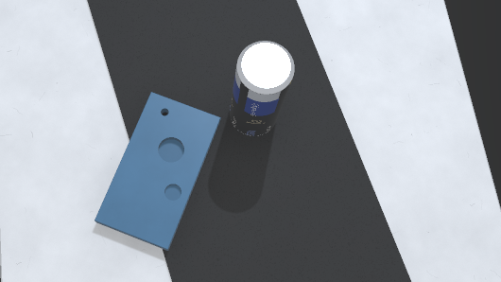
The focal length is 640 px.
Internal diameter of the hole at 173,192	1.8 centimeters
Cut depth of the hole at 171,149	0.8 centimeters
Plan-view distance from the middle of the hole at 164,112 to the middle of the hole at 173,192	8.9 centimeters
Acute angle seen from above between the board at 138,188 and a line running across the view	70°
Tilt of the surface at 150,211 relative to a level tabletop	0°
